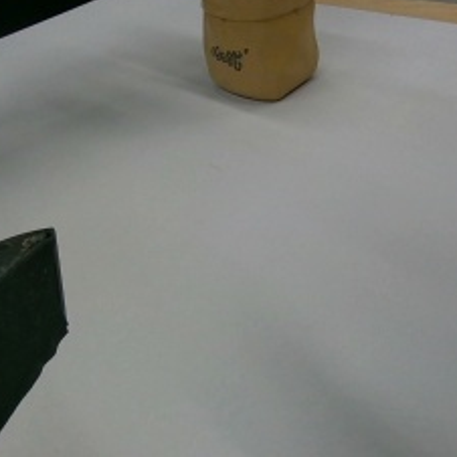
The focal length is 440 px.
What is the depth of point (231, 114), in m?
0.31
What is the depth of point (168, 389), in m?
0.16
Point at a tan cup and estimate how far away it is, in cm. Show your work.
Location: (261, 53)
Edge pixels: (204, 41), (313, 32)
Size in pixels = √((313 − 204)² + (41 − 32)²) = 109 px
Actual size ≈ 7.5 cm
Depth = focal length × actual size ÷ size in pixels = 440 × 7.5 ÷ 109 = 30.3 cm
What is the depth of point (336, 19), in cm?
41.2
